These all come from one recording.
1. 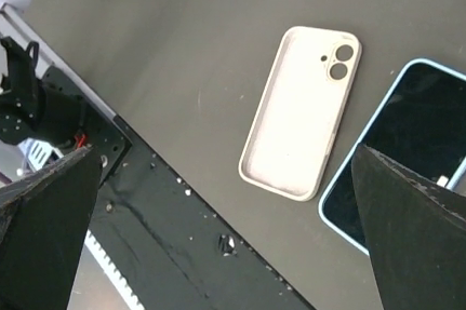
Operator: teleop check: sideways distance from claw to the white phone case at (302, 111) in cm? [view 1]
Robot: right 6.3
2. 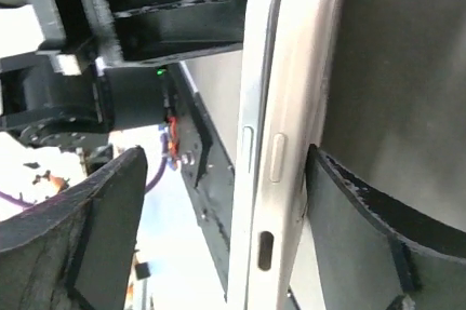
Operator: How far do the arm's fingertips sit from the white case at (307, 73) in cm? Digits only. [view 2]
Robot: 4.7
